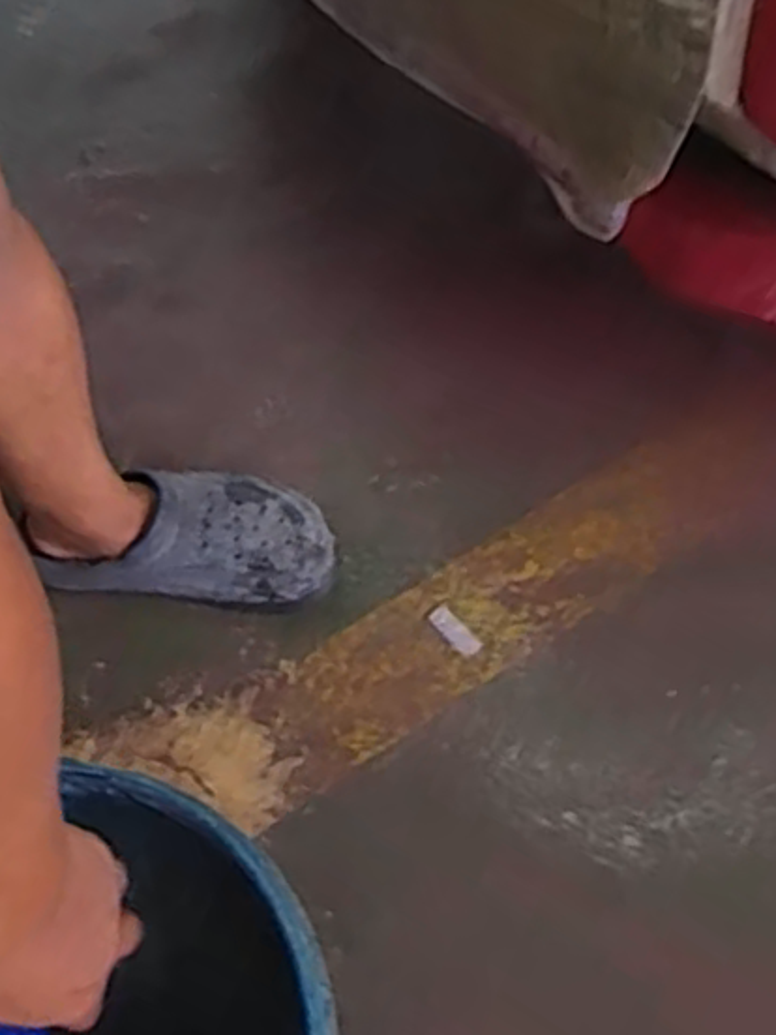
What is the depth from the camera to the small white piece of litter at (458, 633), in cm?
95.0
